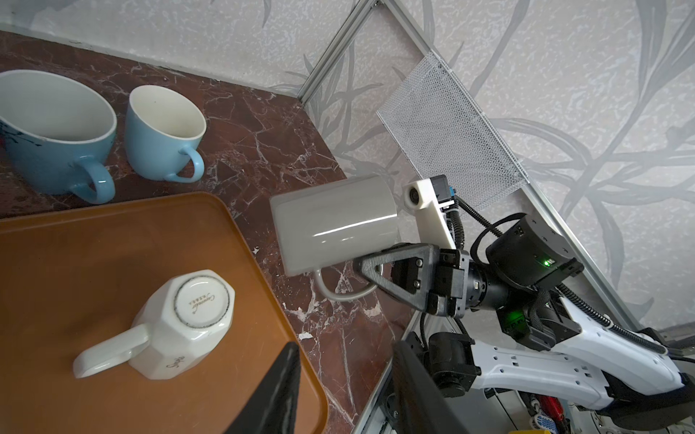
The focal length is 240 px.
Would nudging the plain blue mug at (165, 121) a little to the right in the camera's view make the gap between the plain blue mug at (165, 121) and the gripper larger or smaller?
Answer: Smaller.
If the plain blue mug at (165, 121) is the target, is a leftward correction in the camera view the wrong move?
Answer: No.
